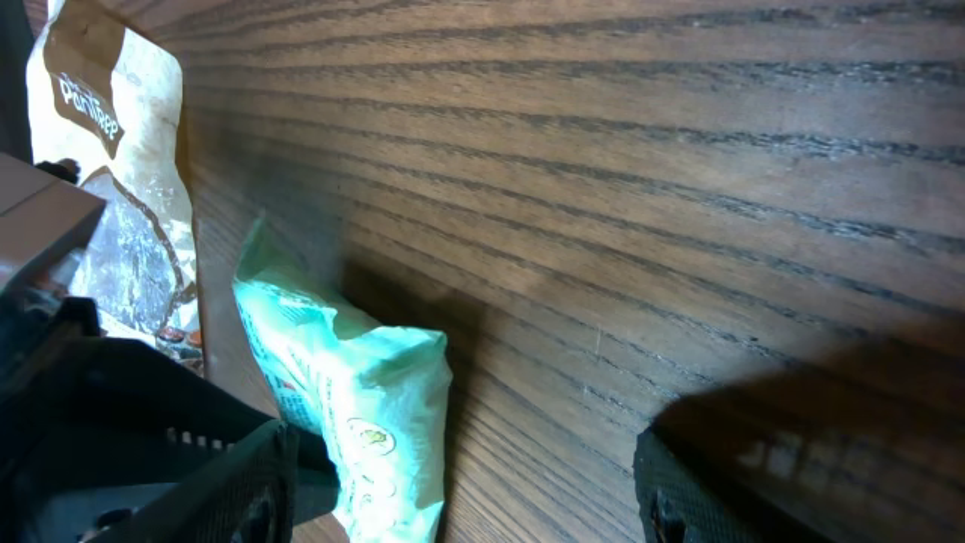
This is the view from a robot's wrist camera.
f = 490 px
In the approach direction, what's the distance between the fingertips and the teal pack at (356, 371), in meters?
The teal pack at (356, 371) is 0.019 meters ahead.

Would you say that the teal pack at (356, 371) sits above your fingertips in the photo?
Yes.

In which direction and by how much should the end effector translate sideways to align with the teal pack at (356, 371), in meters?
Maybe 0.027 meters to the left.

